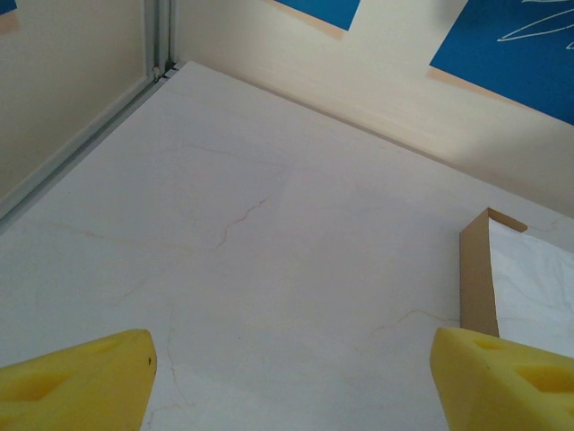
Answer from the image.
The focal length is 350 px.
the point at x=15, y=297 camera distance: 28.5 centimetres
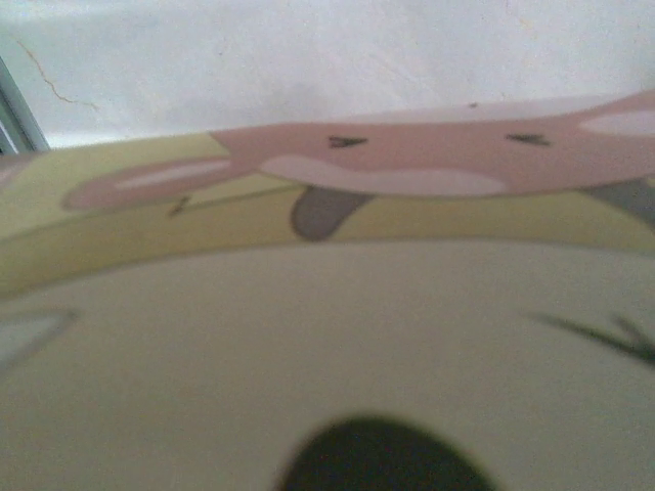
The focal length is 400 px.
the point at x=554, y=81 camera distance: 24.3 centimetres
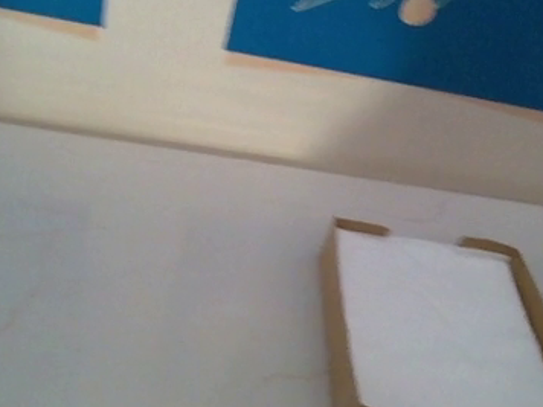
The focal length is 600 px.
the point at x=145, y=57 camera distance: 63.7 centimetres
